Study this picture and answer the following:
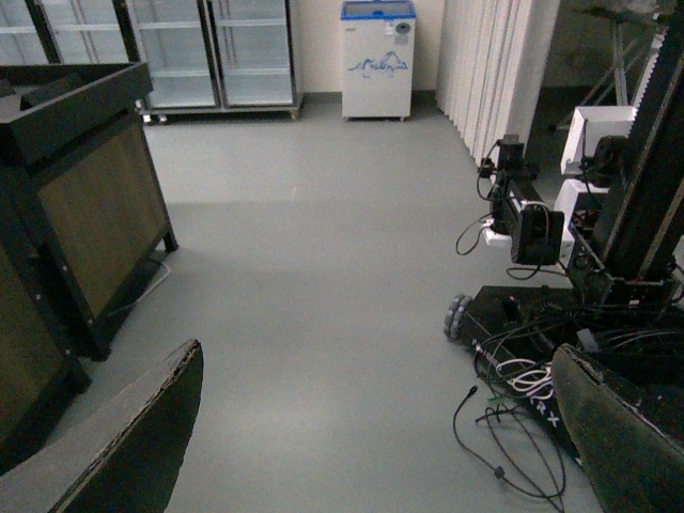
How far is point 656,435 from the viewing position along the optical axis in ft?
0.233

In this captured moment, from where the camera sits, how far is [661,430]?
71 mm

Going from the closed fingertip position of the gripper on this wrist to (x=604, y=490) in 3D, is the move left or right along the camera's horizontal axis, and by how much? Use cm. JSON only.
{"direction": "right", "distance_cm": 4.4}

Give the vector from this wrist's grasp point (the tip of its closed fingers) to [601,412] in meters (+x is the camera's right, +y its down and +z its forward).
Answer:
(0.043, 0.007, -0.017)

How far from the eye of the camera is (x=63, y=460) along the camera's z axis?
0.064m

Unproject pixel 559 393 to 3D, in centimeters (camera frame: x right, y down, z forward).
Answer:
(5.1, 3.1, 9.8)

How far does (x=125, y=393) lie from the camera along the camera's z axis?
78mm

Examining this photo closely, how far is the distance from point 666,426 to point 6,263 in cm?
116.5

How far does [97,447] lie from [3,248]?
110.4cm

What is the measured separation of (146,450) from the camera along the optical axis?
0.250ft

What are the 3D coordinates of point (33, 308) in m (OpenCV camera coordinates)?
(-0.726, 0.110, 0.992)

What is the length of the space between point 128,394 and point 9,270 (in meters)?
1.102

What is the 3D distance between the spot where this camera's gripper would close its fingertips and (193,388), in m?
0.042

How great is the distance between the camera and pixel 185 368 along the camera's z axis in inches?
3.49

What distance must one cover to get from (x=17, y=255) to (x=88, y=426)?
3.677 ft

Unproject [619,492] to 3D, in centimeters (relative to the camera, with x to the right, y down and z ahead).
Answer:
(5.3, 4.4, 8.0)

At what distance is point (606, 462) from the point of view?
0.083 meters

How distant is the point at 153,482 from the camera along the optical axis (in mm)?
79

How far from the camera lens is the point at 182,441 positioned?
0.089m

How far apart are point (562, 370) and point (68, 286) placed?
4.108ft

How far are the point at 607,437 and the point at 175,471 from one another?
8.7cm
